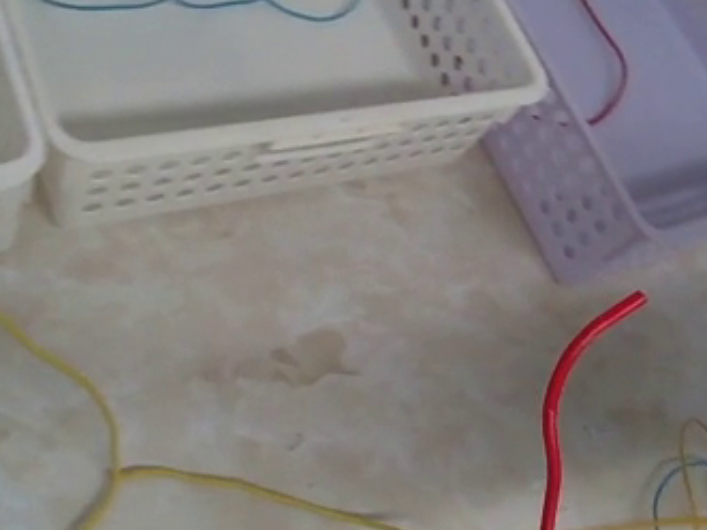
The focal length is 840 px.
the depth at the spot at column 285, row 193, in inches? 17.6 inches.
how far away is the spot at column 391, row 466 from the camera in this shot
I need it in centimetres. 39.7 centimetres.
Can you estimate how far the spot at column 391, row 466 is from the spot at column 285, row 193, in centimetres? 15.2 centimetres.
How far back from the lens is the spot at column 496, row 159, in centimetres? 50.5 centimetres.
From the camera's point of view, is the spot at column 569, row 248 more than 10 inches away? Yes.
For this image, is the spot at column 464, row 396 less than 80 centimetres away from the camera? Yes.
